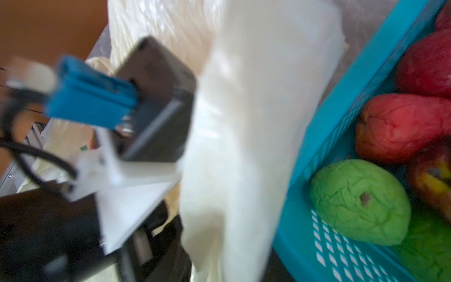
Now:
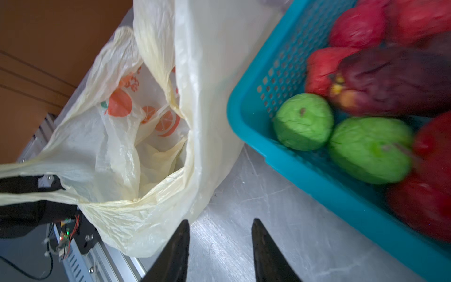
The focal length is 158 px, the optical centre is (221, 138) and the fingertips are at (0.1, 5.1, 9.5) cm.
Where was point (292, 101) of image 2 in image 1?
[346, 175]
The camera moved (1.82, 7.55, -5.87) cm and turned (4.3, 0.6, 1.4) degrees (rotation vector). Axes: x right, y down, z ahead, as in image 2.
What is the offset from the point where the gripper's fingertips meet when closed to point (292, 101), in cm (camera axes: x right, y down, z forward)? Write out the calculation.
In image 1: (346, 175)
Lens distortion: small
With the camera's turn undone = (346, 175) rotated by (-4.3, -0.6, -1.4) degrees = (347, 184)
Parallax in y = 184 - 101 = 83 px
Pixels from centre = 184 - 138 = 46 px
Depth = (focal length × move down - pixels from centre × move ahead) / parallax = (158 × 7.55 - 46 × (-5.87)) / 83 = (1192.9 - (-270.02)) / 83 = 1462.92 / 83 = 17.6 cm
Right of the camera ≈ 7.9 cm
Down from the camera ≈ -3.8 cm
From the fingertips = (right, down, depth) - fingertips = (7.9, -3.8, 17.6) - (0.1, 5.1, 9.5) = (7.8, -8.9, 8.1) cm
Is that point where the fingertips would close? no
